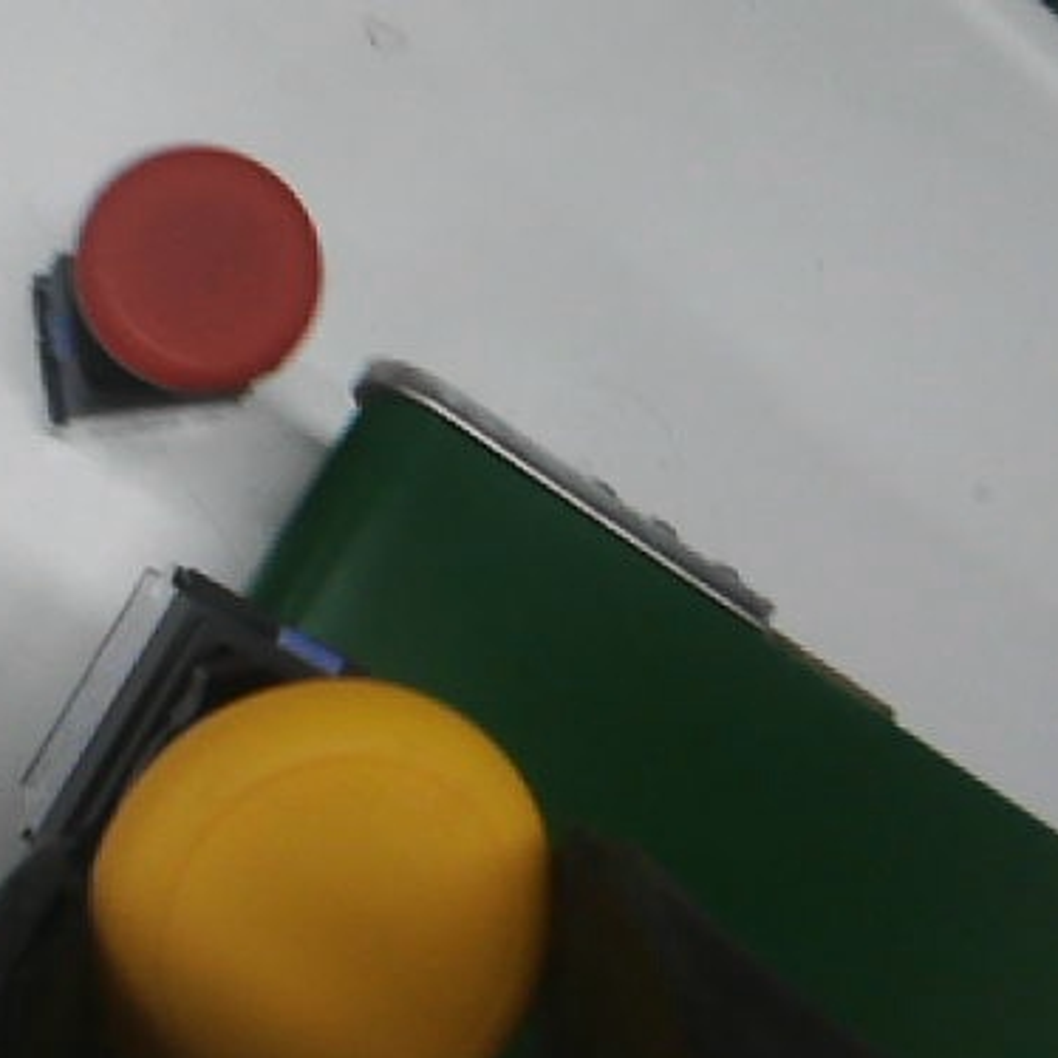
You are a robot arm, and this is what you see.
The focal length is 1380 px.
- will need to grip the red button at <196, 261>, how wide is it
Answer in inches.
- Approximately 1.5 inches.
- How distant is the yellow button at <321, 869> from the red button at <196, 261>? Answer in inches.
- Approximately 4.8 inches.
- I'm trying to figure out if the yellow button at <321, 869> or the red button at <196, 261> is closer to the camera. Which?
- The yellow button.
